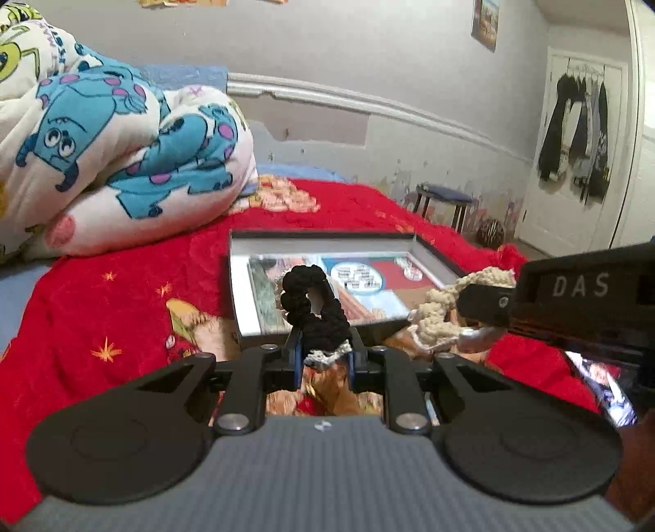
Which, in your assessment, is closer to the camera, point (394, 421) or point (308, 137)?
point (394, 421)

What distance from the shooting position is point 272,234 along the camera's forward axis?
1.463 feet

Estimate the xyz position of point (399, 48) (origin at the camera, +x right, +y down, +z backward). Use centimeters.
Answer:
(40.4, -112.9, -130.4)

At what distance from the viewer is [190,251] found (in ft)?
1.406

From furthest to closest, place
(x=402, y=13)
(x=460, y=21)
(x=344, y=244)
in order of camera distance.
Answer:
(x=460, y=21)
(x=402, y=13)
(x=344, y=244)

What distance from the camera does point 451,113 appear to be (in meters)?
1.656

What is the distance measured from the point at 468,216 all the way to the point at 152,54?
2.280 metres

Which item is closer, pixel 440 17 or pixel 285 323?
pixel 285 323

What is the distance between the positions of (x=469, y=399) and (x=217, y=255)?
0.413 meters

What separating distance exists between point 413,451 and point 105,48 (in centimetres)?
140.8

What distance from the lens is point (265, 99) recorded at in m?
1.166

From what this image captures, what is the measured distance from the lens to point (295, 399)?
241 mm

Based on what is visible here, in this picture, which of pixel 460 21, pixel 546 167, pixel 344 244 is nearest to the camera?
pixel 344 244

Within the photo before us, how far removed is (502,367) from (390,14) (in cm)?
167.7

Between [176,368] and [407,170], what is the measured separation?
1785mm

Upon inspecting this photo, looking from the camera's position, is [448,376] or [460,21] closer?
[448,376]

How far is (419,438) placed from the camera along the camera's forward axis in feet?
0.175

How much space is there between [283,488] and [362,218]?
637 millimetres

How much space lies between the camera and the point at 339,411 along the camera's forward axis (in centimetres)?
21.7

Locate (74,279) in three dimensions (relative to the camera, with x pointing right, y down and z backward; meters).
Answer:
(-0.320, 0.025, -0.295)

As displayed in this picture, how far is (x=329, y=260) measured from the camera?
45.7 centimetres

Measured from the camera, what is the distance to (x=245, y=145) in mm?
547

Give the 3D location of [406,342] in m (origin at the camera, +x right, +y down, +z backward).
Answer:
(0.079, 0.078, -0.276)
